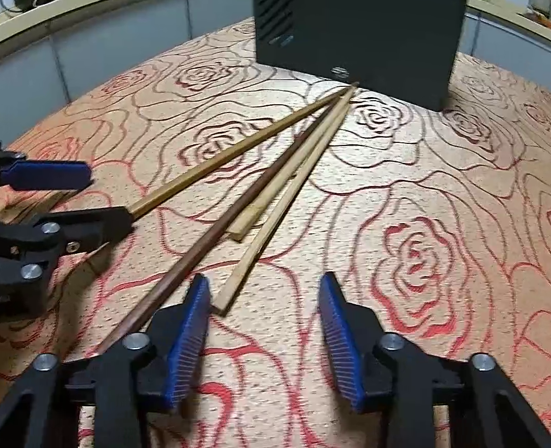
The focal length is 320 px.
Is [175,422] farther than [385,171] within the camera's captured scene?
No

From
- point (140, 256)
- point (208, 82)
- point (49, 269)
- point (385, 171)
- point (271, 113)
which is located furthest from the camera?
point (208, 82)

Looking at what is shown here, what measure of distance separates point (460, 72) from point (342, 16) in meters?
0.226

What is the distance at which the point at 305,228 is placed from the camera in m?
0.157

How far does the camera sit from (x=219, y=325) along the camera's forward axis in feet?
0.396

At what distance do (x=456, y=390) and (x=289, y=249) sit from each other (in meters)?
0.097

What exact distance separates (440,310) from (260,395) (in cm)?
8.4

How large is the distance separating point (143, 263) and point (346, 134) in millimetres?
161

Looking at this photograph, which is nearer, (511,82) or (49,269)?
(49,269)

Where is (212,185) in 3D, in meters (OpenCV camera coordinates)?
(-0.036, -0.022, 0.177)

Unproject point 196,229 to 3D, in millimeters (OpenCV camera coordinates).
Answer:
(-39, 3, 155)

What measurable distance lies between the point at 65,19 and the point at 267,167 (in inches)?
25.19

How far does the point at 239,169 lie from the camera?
0.615 feet

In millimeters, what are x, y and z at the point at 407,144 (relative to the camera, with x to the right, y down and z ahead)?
(97, -56, 211)

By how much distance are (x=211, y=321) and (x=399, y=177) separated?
0.138 meters

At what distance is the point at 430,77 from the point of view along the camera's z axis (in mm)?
235

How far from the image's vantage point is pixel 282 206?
0.166m

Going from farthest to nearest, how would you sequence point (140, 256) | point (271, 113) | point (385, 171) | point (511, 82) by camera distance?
1. point (511, 82)
2. point (271, 113)
3. point (385, 171)
4. point (140, 256)

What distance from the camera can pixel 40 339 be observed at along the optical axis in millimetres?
107

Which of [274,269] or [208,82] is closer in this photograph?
[274,269]

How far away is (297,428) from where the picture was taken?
0.308 ft

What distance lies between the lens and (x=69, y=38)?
0.485 meters

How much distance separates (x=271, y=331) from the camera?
120 millimetres
